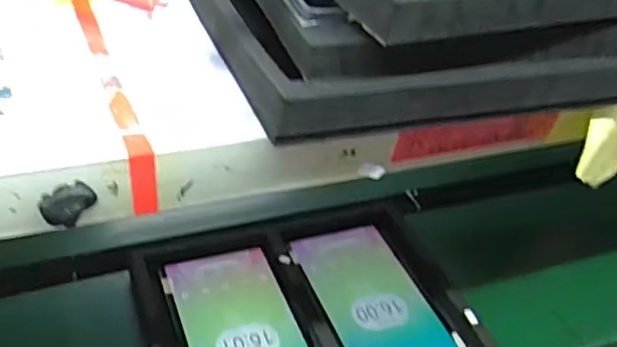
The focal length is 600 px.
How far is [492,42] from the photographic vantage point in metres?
0.38

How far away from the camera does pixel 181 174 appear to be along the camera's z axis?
0.36 metres

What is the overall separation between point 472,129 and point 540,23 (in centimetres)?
9.1

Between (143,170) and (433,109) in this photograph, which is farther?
(433,109)

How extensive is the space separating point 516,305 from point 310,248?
2.017 feet

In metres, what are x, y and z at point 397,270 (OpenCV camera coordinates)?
(0.128, 0.144, 0.910)

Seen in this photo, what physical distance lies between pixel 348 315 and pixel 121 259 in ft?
1.09

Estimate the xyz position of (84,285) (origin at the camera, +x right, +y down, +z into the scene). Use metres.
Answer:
(-0.313, 0.156, 0.805)

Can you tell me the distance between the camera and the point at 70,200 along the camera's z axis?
320 millimetres

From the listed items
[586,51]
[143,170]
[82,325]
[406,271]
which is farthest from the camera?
[406,271]

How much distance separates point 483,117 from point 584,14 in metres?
0.09

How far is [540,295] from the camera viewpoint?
129.3 cm

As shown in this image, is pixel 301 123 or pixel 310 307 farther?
pixel 310 307

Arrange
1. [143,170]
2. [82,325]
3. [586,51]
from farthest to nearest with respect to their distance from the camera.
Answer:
[82,325] > [586,51] > [143,170]

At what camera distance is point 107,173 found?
0.33 meters

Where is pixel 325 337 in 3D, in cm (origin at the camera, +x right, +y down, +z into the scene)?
(1.8, 21.3, 79.2)

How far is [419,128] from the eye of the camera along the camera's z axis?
1.365 ft

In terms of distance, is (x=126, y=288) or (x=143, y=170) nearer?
(x=143, y=170)

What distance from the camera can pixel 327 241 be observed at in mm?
941

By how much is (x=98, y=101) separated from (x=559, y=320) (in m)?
1.12

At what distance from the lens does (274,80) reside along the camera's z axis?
0.35 meters

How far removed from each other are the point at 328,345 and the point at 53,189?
533 mm

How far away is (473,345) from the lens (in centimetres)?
82.6
